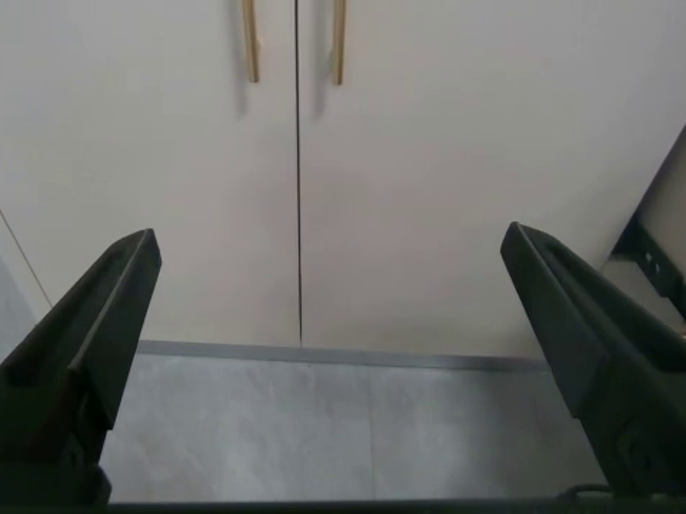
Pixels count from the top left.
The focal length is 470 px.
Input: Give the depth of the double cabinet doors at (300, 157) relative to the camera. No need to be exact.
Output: 50 cm.
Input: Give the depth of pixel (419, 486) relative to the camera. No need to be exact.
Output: 69 cm.
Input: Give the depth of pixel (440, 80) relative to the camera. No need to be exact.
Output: 45 cm.
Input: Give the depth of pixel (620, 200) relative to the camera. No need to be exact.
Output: 54 cm.
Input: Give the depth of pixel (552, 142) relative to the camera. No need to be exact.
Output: 49 cm.
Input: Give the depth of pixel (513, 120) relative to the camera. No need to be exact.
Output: 48 cm.
